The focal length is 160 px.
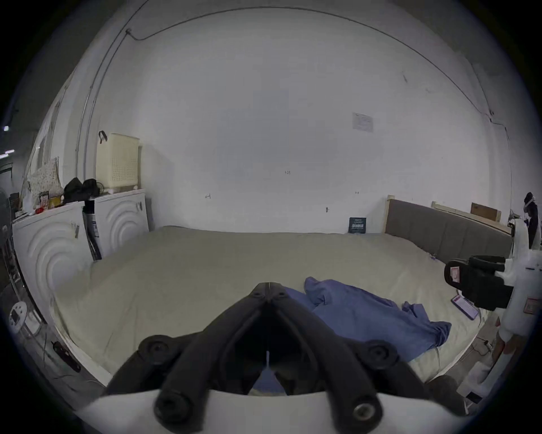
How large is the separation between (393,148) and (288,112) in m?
1.022

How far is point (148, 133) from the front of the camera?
1095mm

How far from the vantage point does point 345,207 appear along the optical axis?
4.096 ft

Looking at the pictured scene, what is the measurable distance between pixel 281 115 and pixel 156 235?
1327mm

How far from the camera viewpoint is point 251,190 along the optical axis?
122.2cm

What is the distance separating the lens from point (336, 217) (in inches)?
49.91

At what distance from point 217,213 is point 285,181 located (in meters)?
0.604

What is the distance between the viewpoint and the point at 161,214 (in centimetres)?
126.7

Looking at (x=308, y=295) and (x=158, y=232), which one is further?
(x=158, y=232)

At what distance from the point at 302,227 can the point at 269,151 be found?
2.139 feet

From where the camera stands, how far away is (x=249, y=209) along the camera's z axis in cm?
125.4

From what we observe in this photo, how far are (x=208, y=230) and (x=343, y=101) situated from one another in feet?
5.291

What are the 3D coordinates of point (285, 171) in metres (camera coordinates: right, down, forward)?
(0.108, -0.358, 1.190)

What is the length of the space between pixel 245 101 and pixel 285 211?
955 mm

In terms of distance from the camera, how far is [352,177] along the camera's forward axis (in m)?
1.192

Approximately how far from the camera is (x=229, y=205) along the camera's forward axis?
1.248m

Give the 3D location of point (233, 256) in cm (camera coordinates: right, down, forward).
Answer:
(-19.5, 19.7, 79.5)

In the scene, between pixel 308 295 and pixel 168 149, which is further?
pixel 168 149

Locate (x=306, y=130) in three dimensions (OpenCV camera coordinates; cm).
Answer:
(27.8, -68.4, 111.6)

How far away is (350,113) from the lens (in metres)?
1.066

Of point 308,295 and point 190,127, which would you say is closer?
point 308,295
